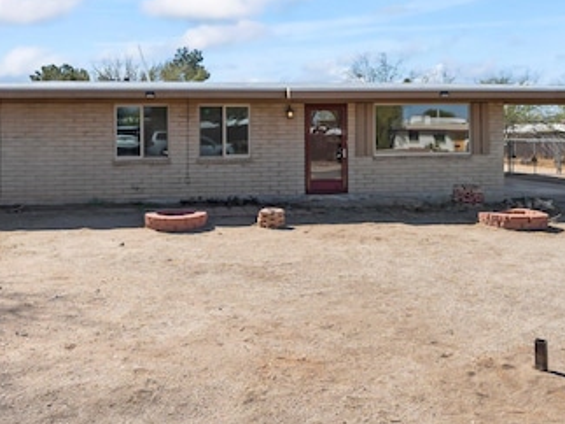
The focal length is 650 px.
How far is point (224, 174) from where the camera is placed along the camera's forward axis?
14582 mm

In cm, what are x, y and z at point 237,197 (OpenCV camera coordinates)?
(-102, -35, 1459)

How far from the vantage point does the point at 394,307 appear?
6435mm

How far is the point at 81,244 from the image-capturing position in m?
9.62

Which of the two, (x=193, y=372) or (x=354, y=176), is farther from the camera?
(x=354, y=176)

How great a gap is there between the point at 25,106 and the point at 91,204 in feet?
8.32

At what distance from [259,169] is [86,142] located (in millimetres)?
3853

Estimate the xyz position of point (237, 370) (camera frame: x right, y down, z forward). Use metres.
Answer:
(-0.33, 1.11, 4.71)

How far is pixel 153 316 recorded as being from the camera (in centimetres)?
598

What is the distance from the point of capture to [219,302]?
6516 mm

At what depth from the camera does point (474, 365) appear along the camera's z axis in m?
4.90

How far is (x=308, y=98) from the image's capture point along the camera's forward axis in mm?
13928

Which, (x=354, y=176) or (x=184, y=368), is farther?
(x=354, y=176)

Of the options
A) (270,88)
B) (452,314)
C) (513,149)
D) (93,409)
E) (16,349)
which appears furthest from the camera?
(513,149)

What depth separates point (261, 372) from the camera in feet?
15.4

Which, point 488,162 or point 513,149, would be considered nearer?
point 488,162

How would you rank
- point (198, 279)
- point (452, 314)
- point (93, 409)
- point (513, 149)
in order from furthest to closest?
point (513, 149) → point (198, 279) → point (452, 314) → point (93, 409)

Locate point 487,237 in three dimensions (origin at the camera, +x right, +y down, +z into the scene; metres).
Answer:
(3.25, 0.38, 10.68)

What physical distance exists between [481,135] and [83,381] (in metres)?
12.9

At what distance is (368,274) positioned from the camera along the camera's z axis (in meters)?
7.89

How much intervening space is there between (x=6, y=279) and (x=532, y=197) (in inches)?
484

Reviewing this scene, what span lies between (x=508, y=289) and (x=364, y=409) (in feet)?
11.8

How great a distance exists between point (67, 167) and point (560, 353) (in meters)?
11.3
